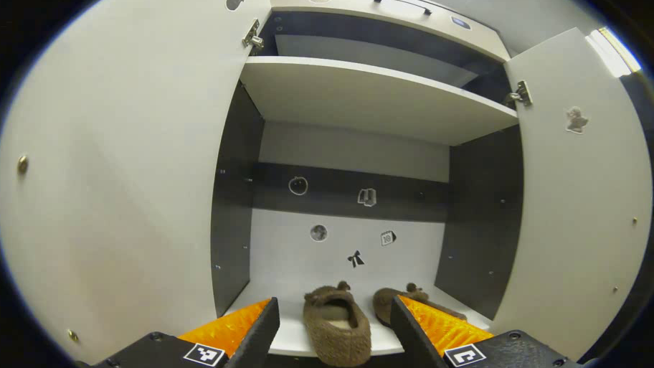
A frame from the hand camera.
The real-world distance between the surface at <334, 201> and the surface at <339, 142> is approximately 165 millimeters.
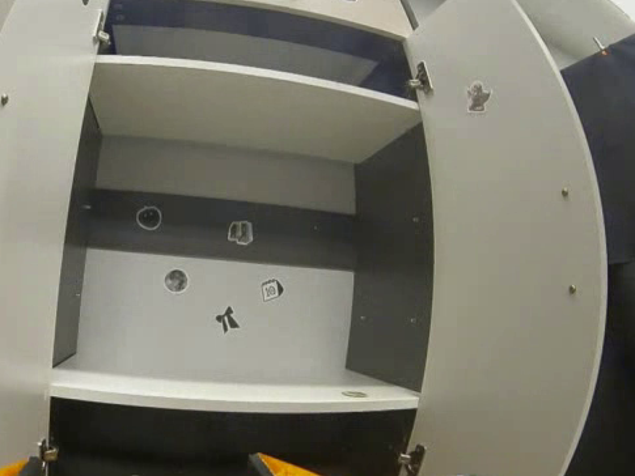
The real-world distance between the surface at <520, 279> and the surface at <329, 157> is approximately 542 millimeters.
